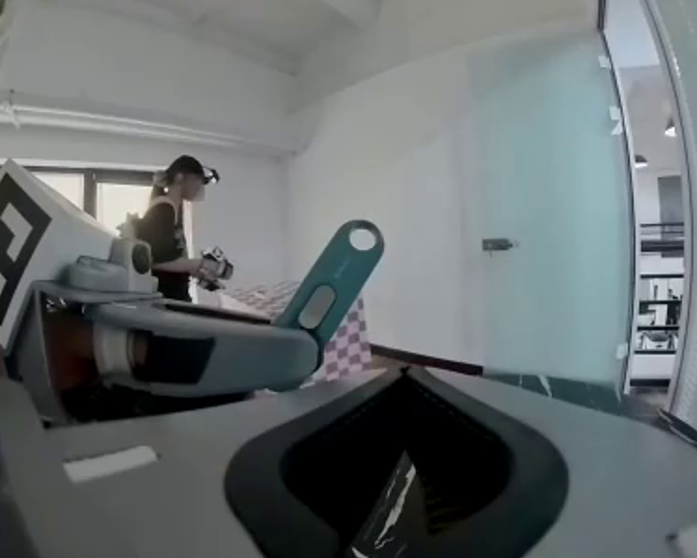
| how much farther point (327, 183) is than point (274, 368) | 2.58 meters |
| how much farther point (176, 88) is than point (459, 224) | 0.36 meters |
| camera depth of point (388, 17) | 1.98 meters |
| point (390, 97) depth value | 2.05 meters |
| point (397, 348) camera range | 2.39 meters |
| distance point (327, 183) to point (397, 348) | 1.68 meters |
